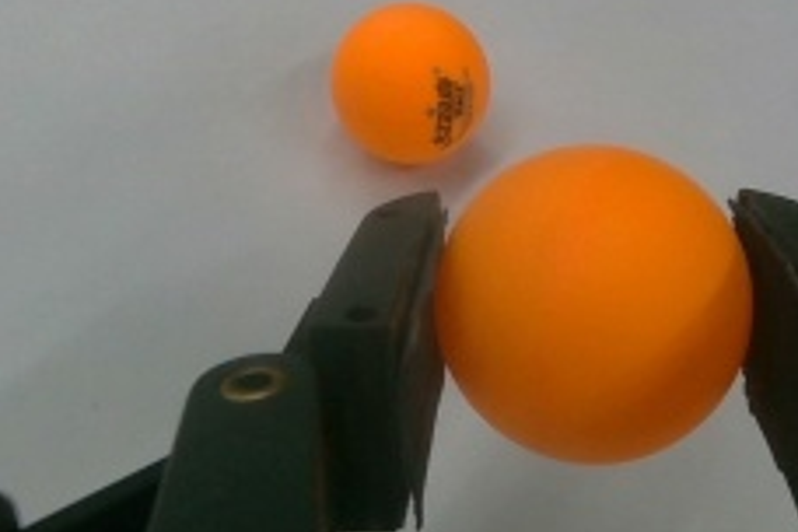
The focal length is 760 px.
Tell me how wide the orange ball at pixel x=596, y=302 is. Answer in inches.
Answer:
About 1.3 in
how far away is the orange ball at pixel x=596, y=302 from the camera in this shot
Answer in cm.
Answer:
About 7.1 cm
